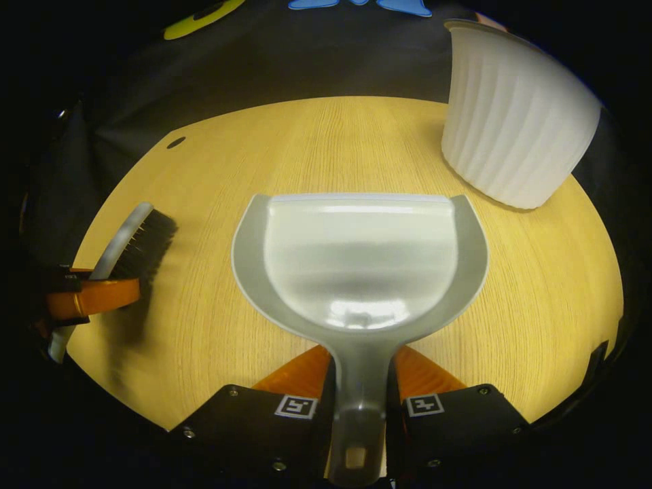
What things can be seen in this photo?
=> A dustpan, a brush, a ribbed bin, a wooden table and parts of robot grippers.
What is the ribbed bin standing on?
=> The wooden table
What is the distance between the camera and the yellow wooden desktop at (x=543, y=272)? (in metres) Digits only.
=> 0.139
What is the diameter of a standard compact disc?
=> 12 cm
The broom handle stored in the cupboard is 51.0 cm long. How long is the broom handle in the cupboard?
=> 51.0 cm
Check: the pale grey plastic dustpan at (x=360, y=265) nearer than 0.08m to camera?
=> no
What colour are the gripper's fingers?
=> Orange
